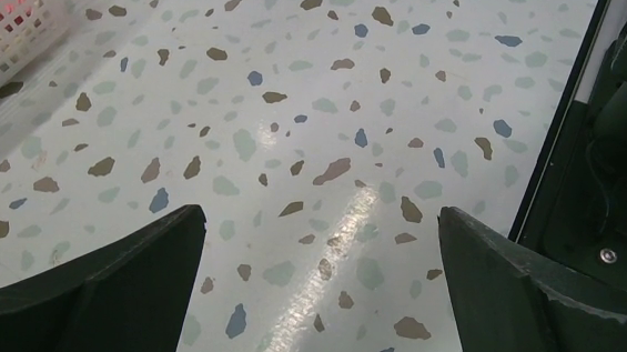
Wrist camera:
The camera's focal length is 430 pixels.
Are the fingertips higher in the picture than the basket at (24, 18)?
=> no
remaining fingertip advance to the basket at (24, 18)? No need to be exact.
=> roughly 22 centimeters
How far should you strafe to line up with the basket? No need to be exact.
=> left 24 centimeters
